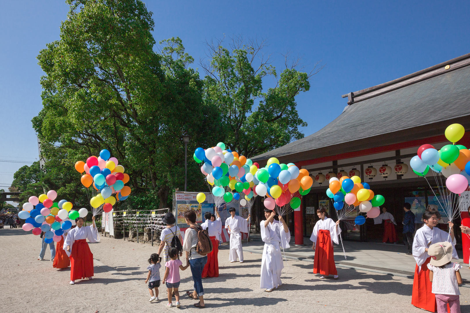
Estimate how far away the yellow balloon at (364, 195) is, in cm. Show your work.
Opposite edges: (356, 194), (370, 194)
Actual span ≈ 26.5 cm
Span in pixels = 370 - 356 = 14 px
Focal length ≈ 300 px
Distance from the camera = focal length × actual span / span in pixels = 300 × 26.5 / 14 = 567.9 cm
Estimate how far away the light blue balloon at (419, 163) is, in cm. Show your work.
Opposite edges: (411, 158), (424, 170)
Actual span ≈ 29.7 cm
Span in pixels = √((424 - 411)² + (170 - 158)²) = 18 px
Distance from the camera = focal length × actual span / span in pixels = 300 × 29.7 / 18 = 495.0 cm
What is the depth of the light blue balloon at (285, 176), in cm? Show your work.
Opposite edges: (284, 169), (284, 184)
Actual span ≈ 27.6 cm
Span in pixels = 184 - 169 = 15 px
Distance from the camera = focal length × actual span / span in pixels = 300 × 27.6 / 15 = 552.0 cm
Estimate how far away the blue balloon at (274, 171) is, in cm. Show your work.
Opposite edges: (274, 162), (274, 178)
Actual span ≈ 30.3 cm
Span in pixels = 178 - 162 = 16 px
Distance from the camera = focal length × actual span / span in pixels = 300 × 30.3 / 16 = 568.1 cm
